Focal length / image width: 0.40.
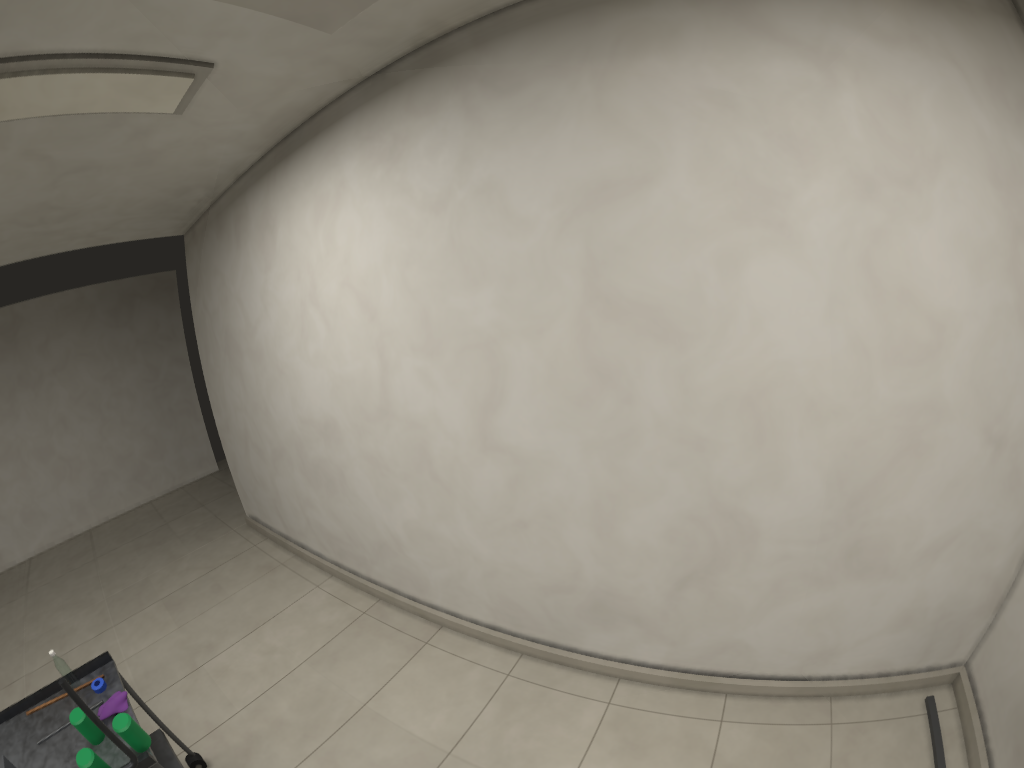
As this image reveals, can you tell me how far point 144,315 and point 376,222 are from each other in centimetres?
559.9

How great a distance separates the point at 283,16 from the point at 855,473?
7.936 ft

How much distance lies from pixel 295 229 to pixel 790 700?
151.51 inches

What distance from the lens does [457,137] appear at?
4.896 ft

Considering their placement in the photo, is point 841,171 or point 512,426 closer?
point 841,171

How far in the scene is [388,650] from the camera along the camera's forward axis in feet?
6.988

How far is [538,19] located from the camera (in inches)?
46.20

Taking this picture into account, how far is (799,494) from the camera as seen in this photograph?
47.65 inches

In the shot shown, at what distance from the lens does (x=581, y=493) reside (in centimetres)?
165.8

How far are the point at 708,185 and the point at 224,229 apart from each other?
135.53 inches

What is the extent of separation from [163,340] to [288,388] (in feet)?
14.706

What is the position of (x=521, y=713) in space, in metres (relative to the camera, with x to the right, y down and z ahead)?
(0.049, 1.705, 1.627)

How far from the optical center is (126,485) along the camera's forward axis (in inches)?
159.21

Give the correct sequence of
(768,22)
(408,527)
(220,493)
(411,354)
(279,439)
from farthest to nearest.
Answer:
(220,493), (279,439), (408,527), (411,354), (768,22)

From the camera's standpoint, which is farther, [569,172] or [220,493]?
[220,493]

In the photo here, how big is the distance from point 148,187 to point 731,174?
3.489 meters

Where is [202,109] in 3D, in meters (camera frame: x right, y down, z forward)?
(-1.605, -1.423, 1.331)

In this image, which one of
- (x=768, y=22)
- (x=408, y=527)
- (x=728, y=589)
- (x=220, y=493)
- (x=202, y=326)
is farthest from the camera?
(x=220, y=493)

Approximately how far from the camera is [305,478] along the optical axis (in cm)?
278.6

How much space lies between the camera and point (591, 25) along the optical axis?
109.9 cm

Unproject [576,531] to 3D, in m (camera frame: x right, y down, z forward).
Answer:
(0.288, 0.658, 1.721)

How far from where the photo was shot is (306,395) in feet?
8.093

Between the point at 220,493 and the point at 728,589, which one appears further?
the point at 220,493
